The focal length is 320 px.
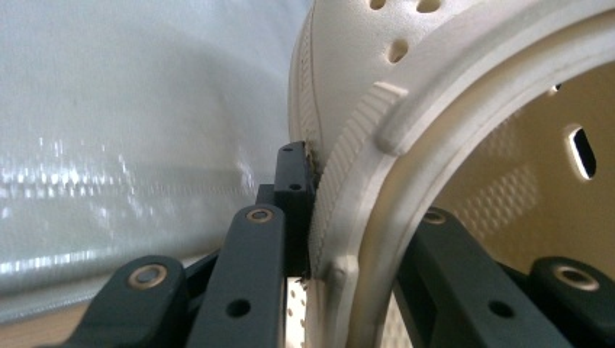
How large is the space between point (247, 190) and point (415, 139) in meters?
0.372

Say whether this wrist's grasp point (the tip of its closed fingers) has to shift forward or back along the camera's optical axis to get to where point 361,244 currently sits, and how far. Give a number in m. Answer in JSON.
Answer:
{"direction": "back", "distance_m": 0.041}

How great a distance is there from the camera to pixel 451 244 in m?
0.067

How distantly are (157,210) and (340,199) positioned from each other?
0.946 feet

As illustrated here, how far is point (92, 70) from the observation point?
0.969 ft

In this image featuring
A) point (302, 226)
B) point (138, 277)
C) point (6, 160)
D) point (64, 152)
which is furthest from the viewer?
point (64, 152)

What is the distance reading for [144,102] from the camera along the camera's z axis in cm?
33.5

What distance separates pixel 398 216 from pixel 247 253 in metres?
0.032

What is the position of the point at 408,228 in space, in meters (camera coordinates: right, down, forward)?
(0.022, 0.012, 0.068)

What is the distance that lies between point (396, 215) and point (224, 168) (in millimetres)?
353

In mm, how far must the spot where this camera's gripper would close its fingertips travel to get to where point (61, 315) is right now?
229

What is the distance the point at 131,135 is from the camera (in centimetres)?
31.2

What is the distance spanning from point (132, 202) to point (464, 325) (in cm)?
30.6

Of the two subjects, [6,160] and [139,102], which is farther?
[139,102]

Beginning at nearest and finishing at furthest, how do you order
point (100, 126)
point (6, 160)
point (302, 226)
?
point (302, 226) < point (6, 160) < point (100, 126)

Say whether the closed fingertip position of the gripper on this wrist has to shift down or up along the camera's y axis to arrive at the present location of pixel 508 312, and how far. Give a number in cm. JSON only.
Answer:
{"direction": "down", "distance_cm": 2.1}

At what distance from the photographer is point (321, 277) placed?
72mm

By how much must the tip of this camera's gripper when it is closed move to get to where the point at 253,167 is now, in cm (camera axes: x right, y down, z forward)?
(-8.6, -1.1, 32.9)

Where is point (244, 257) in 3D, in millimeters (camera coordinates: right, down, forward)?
(-13, 17, 63)

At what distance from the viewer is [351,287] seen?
69 millimetres

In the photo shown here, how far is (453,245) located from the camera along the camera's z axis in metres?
0.066

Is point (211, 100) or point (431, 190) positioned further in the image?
point (211, 100)

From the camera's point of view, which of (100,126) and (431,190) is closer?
(431,190)

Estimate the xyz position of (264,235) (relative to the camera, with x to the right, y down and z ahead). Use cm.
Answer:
(-0.9, 1.3, 6.9)

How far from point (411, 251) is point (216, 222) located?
0.319 meters

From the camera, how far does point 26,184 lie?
23.2 cm

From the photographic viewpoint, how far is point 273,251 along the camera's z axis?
64 millimetres
